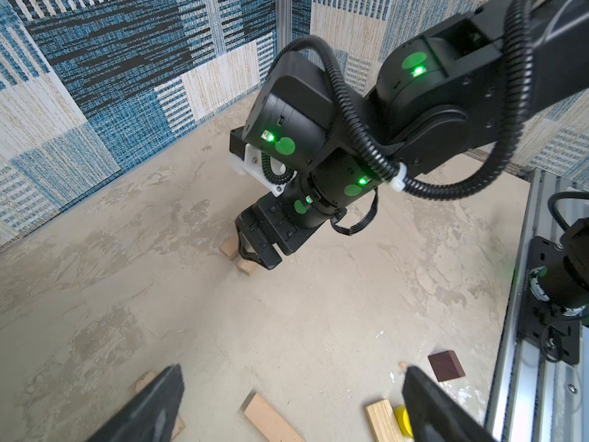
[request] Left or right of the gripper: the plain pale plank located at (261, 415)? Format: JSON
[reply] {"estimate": "left"}
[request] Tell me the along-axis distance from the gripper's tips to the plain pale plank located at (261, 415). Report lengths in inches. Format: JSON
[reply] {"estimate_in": 3.9}
